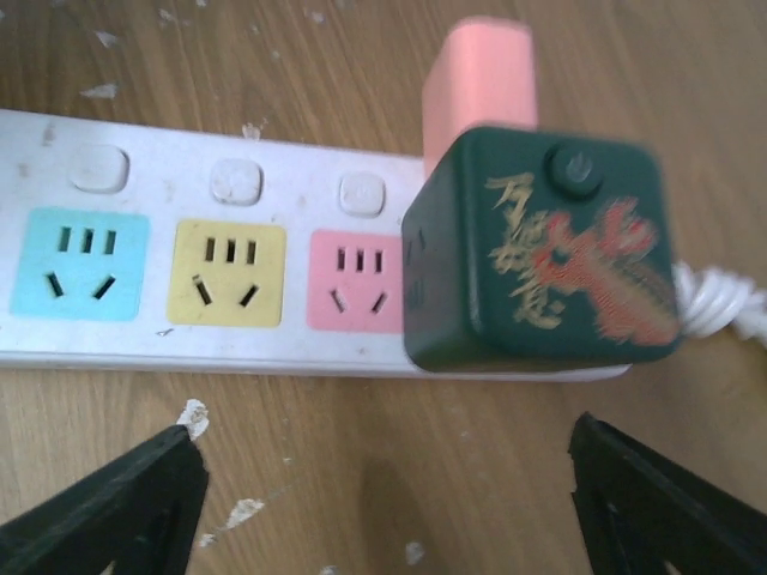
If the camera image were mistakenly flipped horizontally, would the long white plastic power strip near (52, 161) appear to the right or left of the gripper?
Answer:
right
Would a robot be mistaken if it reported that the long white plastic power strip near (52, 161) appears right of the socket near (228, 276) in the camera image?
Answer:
yes
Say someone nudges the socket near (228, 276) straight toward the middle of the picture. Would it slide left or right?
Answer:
right
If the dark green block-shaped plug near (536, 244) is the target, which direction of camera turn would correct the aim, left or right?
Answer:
right
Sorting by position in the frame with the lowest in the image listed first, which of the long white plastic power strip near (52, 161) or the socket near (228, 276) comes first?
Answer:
the socket
